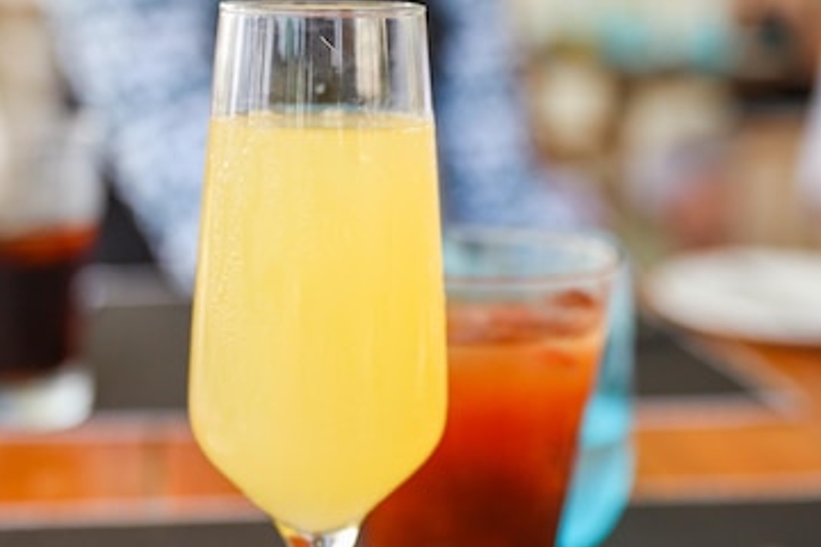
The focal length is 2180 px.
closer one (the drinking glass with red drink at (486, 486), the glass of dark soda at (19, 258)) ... The drinking glass with red drink
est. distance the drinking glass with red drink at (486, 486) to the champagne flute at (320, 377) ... 0.092 m
